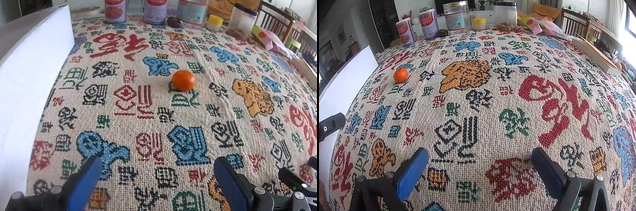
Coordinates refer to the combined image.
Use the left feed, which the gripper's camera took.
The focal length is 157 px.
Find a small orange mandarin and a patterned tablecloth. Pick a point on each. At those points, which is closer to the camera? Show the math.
Small orange mandarin: pixel (183, 80), depth ≈ 21.3 cm
Patterned tablecloth: pixel (148, 125), depth ≈ 18.4 cm
Depths: 18.4 < 21.3
Answer: patterned tablecloth
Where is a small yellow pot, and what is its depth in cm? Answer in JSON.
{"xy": [215, 22], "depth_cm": 40.1}
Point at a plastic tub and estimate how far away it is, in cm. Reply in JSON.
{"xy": [243, 18], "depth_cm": 37.1}
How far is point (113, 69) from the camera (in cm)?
24.3
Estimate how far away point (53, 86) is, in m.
0.209
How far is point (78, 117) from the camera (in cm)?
17.9
